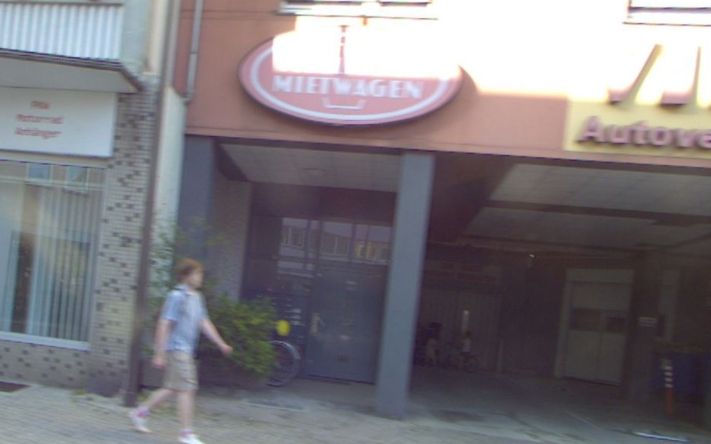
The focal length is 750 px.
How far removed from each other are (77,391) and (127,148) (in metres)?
3.05

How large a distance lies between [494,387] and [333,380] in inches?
199

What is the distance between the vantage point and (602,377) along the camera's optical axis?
22.8m

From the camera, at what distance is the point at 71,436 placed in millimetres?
6753

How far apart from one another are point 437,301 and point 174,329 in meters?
18.4

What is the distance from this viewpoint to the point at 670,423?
14595mm

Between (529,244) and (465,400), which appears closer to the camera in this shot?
(465,400)

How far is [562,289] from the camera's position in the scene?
79.3ft

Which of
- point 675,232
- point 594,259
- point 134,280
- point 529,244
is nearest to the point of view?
point 134,280

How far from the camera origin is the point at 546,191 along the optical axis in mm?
13093

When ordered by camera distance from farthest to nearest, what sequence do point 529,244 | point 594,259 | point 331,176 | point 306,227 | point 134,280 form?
1. point 594,259
2. point 529,244
3. point 306,227
4. point 331,176
5. point 134,280

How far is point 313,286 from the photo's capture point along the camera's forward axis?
47.1 feet

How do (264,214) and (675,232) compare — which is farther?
(675,232)

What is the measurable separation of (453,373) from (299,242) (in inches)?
297

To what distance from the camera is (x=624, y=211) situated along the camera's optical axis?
46.8 ft

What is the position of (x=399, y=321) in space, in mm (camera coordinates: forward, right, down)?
(10455, 580, 1304)

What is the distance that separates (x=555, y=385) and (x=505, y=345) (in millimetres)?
3956

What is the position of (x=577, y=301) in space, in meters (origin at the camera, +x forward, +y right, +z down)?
(23.81, 6.40, 2.33)

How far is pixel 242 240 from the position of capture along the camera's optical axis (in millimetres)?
14240

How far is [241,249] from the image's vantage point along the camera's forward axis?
46.7 ft

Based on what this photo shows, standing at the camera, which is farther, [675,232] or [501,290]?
[501,290]

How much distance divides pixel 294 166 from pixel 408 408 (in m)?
4.28

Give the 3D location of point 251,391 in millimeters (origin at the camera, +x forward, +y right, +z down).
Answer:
(10770, -1488, 2360)
